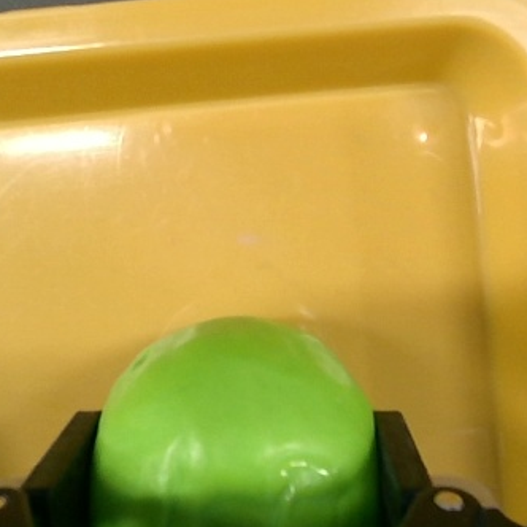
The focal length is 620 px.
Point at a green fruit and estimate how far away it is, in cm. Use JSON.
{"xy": [235, 469], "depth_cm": 13.0}
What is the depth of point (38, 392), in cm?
19.5
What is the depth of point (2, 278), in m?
0.194
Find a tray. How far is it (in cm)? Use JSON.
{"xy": [2, 199], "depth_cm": 19.4}
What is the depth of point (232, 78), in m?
0.186
